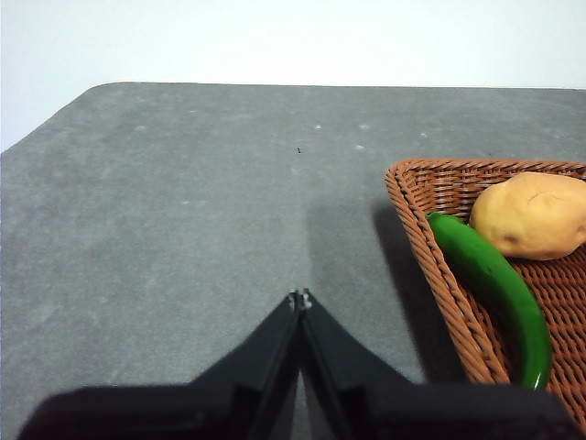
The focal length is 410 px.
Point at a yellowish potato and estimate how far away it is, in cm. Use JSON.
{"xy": [529, 214], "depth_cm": 28.3}
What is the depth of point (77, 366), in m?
0.25
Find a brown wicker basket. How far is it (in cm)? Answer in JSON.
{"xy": [422, 185], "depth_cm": 34.6}
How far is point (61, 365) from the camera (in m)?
0.25
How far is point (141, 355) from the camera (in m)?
0.25
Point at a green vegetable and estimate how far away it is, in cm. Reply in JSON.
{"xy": [485, 270], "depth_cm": 26.6}
